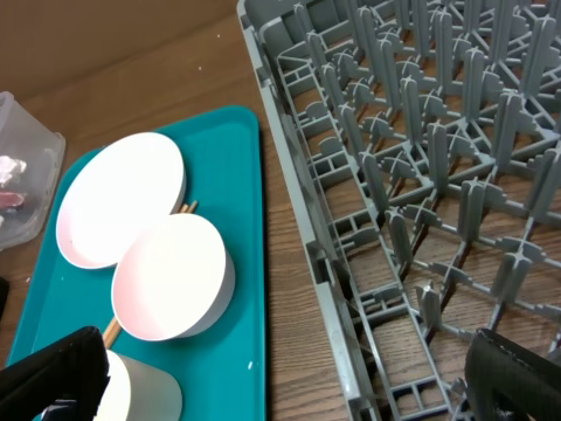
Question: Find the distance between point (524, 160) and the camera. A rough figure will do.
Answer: 32cm.

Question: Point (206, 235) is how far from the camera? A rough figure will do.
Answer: 36cm.

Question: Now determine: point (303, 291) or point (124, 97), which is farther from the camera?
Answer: Point (124, 97).

